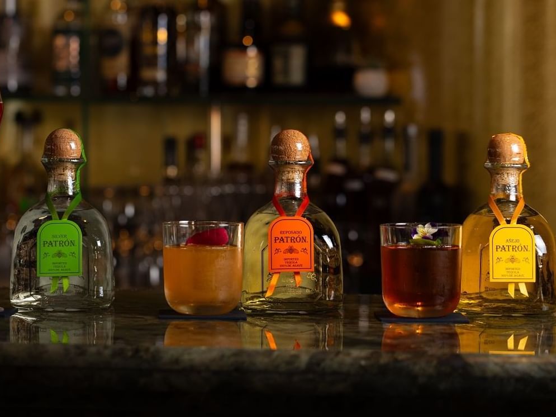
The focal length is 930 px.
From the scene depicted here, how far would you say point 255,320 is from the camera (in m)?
0.96

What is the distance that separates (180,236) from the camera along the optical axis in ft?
3.16

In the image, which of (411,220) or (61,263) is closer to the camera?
(61,263)

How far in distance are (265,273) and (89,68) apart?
5.86 feet

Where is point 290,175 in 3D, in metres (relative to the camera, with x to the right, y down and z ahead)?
(0.01, -0.04, 1.02)

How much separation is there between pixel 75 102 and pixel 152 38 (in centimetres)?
29

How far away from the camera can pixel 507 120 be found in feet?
7.14

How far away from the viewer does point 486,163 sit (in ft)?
3.39

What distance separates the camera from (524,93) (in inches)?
81.7

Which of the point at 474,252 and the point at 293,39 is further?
the point at 293,39

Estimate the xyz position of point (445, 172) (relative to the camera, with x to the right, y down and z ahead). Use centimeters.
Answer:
(47, -10, 264)

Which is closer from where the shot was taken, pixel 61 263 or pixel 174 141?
pixel 61 263

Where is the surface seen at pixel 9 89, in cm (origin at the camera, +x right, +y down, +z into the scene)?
(-76, -34, 260)

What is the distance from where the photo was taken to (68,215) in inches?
39.9

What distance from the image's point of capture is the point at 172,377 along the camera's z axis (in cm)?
79

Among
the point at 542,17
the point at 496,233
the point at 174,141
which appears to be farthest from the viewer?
the point at 174,141

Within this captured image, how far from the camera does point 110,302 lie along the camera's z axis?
1031mm

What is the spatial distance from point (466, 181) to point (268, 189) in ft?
1.78

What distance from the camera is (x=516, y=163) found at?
40.3 inches

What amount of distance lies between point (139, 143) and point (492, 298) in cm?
193

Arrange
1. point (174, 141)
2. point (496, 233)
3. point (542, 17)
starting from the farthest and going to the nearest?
point (174, 141) → point (542, 17) → point (496, 233)

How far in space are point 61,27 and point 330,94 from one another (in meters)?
0.80

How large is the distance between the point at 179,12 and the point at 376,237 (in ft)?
2.82
